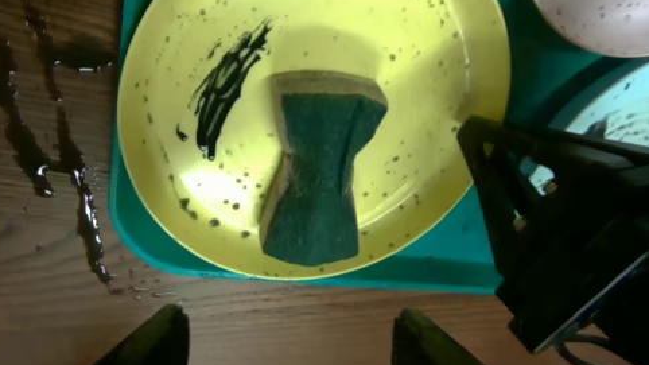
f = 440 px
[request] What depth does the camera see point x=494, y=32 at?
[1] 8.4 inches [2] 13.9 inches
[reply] 1
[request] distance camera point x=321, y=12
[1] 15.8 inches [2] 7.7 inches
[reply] 2
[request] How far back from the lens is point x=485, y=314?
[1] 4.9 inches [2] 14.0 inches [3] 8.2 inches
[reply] 2
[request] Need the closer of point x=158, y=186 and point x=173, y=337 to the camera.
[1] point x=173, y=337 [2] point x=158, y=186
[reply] 1
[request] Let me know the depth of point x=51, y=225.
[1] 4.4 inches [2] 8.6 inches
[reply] 2
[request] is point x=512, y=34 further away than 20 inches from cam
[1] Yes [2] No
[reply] 2
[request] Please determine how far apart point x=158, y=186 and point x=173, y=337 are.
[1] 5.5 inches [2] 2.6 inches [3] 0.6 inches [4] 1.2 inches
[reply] 1
